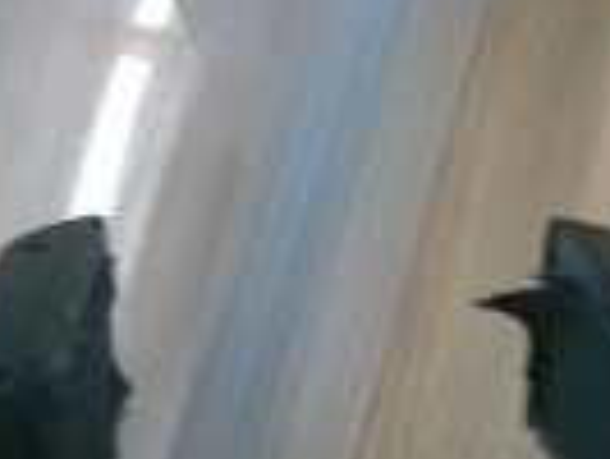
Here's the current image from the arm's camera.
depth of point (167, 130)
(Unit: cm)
18.7 cm
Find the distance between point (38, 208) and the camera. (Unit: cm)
18.4 cm
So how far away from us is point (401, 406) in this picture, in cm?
16.3 cm
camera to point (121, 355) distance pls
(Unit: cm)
17.3 cm
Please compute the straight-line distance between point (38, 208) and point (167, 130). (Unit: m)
0.028 m
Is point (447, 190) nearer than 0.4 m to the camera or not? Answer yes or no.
Yes
